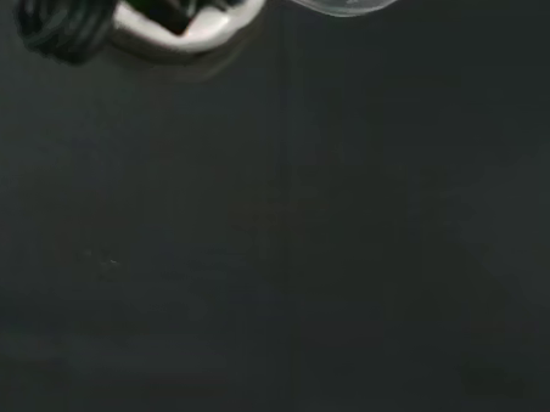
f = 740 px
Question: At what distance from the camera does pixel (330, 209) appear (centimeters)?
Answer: 46.4 centimeters

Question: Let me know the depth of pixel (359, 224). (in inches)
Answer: 18.3 inches

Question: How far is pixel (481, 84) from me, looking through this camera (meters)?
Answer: 0.590 meters

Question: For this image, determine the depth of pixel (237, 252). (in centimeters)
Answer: 42.4 centimeters

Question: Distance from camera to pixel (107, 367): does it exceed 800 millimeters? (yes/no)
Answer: no

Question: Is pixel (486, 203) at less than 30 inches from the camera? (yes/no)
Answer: yes

